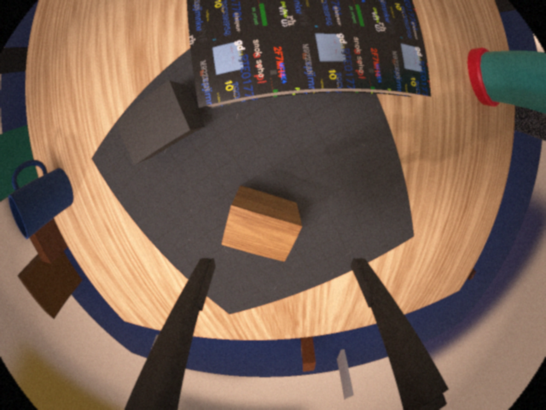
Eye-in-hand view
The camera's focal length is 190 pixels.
Looking through the camera, the book @ column 304, row 49 is about 11 centimeters away.
From the look of it, the block @ column 262, row 224 is 16 centimeters from the camera.
From where the picture was taken, the spot at pixel column 407, row 125 is about 17 centimeters away.
From the look of it, the spot at pixel column 280, row 325 is 32 centimeters from the camera.
From the look of it, the spot at pixel column 477, row 211 is 21 centimeters from the camera.
